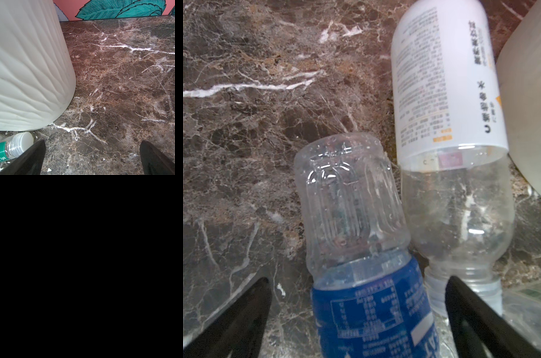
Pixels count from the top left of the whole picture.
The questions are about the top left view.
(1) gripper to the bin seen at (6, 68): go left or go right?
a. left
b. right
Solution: a.
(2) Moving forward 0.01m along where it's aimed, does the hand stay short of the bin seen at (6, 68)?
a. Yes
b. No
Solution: a.
